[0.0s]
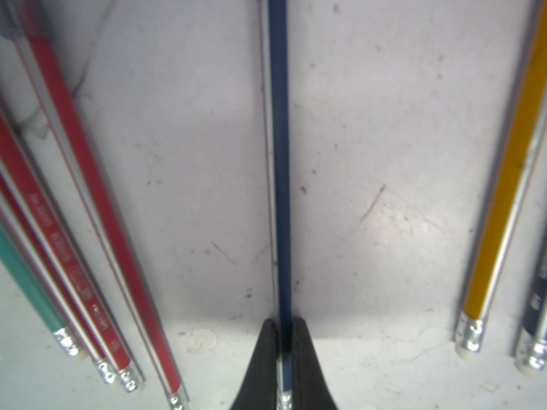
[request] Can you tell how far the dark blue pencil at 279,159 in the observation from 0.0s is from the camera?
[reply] 2.8 in
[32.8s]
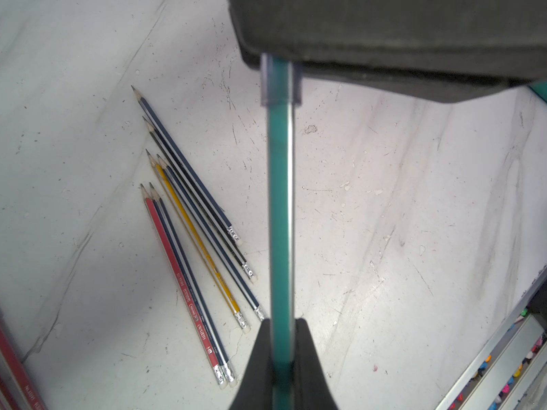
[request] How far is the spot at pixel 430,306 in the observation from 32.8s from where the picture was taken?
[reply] 9.1 in
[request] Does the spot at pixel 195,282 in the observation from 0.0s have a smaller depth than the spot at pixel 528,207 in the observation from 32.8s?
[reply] yep
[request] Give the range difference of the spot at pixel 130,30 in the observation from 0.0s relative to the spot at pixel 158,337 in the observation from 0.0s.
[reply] -1.7 in
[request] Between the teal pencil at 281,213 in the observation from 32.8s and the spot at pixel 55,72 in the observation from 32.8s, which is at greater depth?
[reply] the spot at pixel 55,72 in the observation from 32.8s
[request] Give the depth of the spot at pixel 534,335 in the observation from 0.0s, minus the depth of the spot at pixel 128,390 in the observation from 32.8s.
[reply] -4.8 in
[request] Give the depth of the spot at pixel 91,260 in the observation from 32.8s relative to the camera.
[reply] 8.5 in
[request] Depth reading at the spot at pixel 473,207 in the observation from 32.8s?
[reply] 10.1 in
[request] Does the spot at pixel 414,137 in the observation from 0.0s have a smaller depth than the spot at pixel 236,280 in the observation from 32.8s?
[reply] yep
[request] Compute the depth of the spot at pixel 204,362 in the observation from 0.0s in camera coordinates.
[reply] 4.4 in
